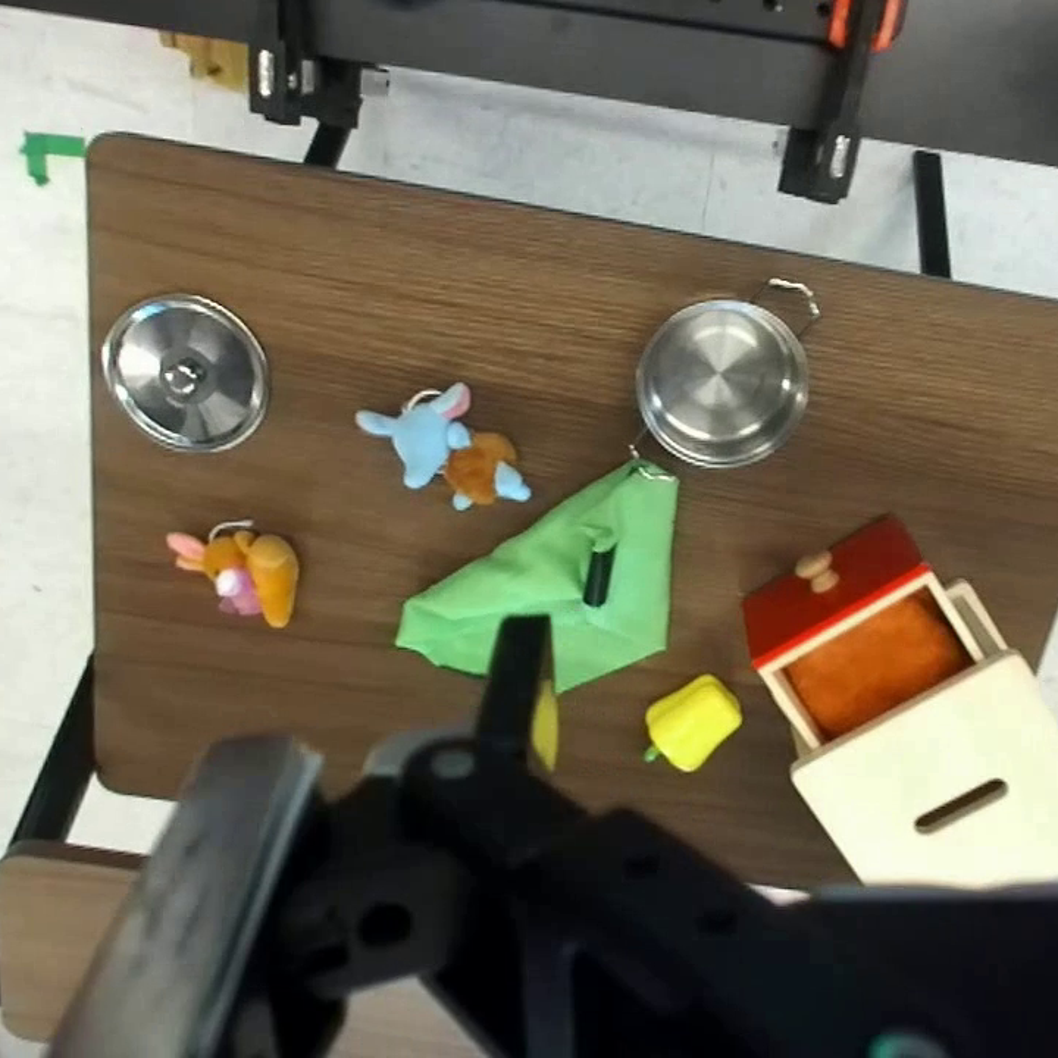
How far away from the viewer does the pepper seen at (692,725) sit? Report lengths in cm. 71.9 cm
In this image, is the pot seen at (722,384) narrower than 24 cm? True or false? true
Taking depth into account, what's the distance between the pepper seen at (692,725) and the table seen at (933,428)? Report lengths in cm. 24.9 cm
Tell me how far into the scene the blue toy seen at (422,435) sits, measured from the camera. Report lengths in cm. 64.3 cm
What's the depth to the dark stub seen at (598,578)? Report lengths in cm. 66.1 cm
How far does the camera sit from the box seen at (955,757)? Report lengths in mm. 610 mm
